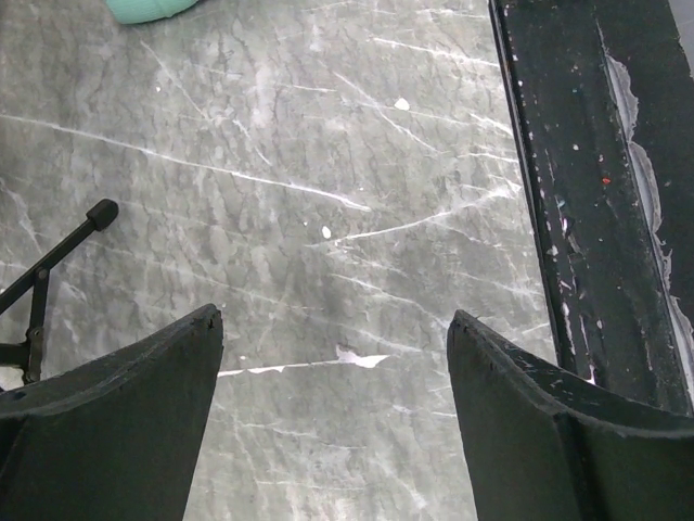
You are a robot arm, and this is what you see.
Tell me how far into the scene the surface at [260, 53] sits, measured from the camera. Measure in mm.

350 mm

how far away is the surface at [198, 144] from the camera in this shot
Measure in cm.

33.7 cm

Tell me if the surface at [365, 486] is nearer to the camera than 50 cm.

yep

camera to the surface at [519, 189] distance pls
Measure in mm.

308 mm

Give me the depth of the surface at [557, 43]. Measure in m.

0.328 m

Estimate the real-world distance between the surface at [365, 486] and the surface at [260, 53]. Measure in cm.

30.7 cm

